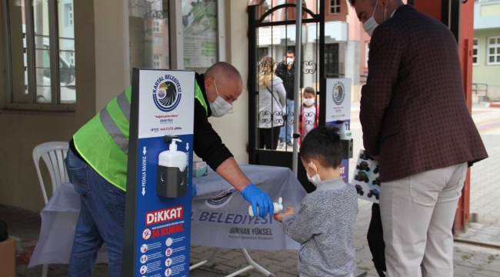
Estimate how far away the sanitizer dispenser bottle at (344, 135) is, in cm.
416.8
